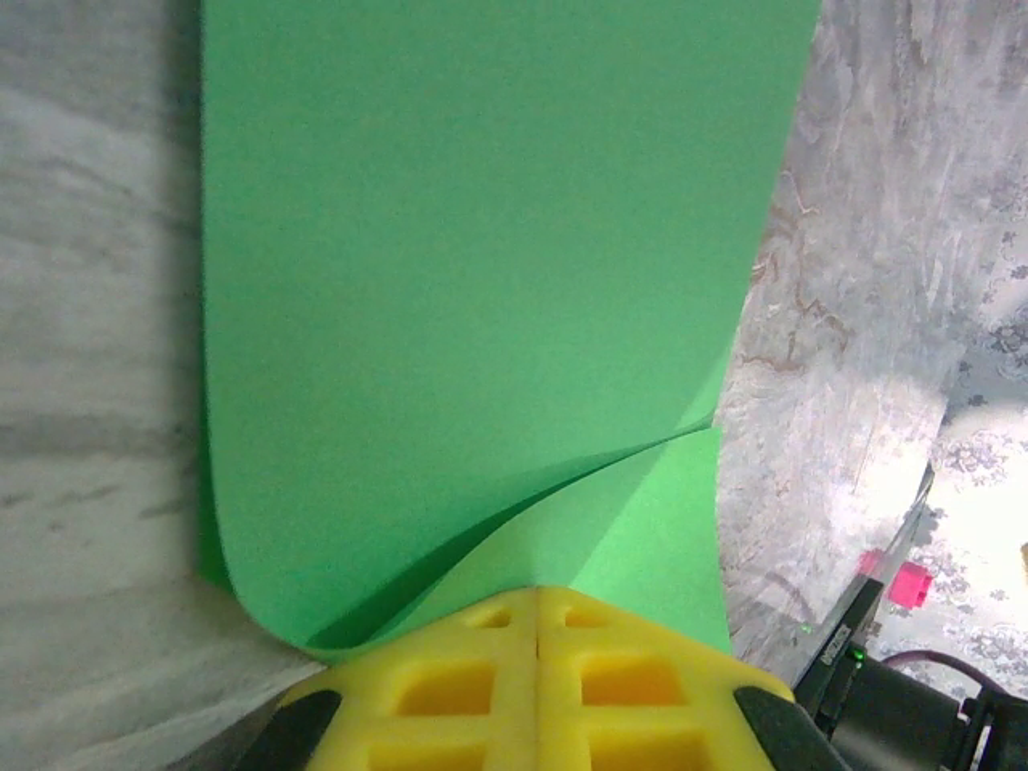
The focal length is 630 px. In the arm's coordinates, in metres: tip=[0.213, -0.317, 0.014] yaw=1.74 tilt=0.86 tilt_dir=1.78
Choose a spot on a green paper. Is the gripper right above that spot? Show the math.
Green paper: at (484, 212)
Spot straight below the gripper: (519, 616)
Offset right in the image ~ -0.005 m
Offset up in the image ~ 0.059 m
Image right, in the arm's axes = (cos(yaw), sin(yaw)) = (cos(1.74), sin(1.74)) = (-0.168, 0.986)
Image up, in the arm's axes = (-sin(yaw), cos(yaw)) = (-0.986, -0.168)
Move = offset right * image right + offset up * image up = -0.005 * (-0.168, 0.986) + 0.059 * (-0.986, -0.168) = (-0.057, -0.015) m
New position = tip + move = (0.213, -0.317) + (-0.057, -0.015) = (0.156, -0.332) m
Length of the move = sqrt((-0.057)**2 + (-0.015)**2) = 0.059 m
Lined up (within 0.02 m)? 0.059 >= 0.02, so no
